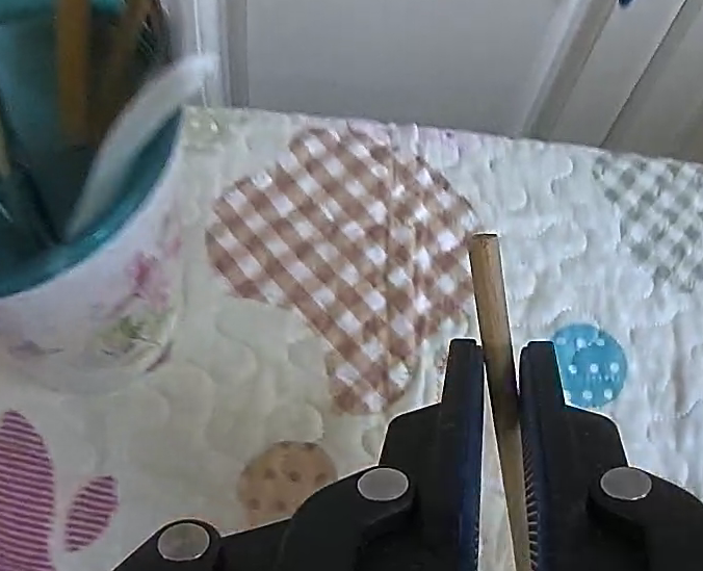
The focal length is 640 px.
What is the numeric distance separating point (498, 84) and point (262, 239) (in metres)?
0.313

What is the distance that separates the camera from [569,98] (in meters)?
0.527

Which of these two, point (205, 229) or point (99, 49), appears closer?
point (99, 49)

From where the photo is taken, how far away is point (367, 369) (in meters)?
0.273

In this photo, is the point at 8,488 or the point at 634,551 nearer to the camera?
the point at 634,551

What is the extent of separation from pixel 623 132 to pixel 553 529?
57.0 cm

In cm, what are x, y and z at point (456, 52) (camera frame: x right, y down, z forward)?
(8.1, -18.8, 49.0)

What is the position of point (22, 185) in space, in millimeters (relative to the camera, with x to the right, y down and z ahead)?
(-112, -29, 194)

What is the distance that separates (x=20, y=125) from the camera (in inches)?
8.63

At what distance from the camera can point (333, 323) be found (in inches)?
11.10

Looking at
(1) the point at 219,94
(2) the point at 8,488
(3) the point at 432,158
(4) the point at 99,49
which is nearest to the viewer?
(4) the point at 99,49

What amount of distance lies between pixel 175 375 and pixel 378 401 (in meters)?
0.087

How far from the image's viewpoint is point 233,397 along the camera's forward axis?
0.263 meters

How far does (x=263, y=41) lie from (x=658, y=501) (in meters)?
0.489

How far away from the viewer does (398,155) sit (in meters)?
0.326

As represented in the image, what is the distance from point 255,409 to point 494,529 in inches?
4.25

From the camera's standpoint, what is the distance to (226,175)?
1.027ft

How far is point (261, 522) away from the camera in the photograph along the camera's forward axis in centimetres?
23.9

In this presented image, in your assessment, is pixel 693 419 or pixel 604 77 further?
pixel 604 77

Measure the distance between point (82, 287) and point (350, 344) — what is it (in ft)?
0.437

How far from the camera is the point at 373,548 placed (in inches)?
3.04

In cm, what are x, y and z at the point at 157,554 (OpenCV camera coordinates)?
(-2.5, 3.3, 7.3)

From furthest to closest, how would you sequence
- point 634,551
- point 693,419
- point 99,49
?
1. point 693,419
2. point 99,49
3. point 634,551
